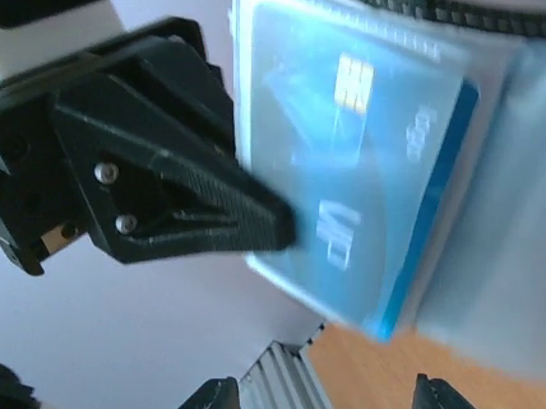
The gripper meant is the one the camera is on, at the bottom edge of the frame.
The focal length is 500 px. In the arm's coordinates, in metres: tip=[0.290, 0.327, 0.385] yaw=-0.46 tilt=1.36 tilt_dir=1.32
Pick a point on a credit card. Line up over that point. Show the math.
Credit card: pixel (352, 180)
Going straight down, the gripper lands: below the image
Offset right in the image ≈ 0.016 m
Offset up in the image ≈ 0.049 m
Image right, in the arm's axes = (cos(yaw), sin(yaw)) = (cos(-0.46), sin(-0.46)) = (0.896, -0.444)
Image up, in the arm's axes = (-sin(yaw), cos(yaw)) = (0.444, 0.896)
Move = offset right · image right + offset up · image up = 0.016 · (0.896, -0.444) + 0.049 · (0.444, 0.896) = (0.036, 0.037) m
Goal = tip + move = (0.290, 0.327) + (0.036, 0.037) = (0.326, 0.364) m
Distance to move = √(0.036² + 0.037²) = 0.052 m
Lined up already (within 0.02 m)? 0.052 ≥ 0.02, so no
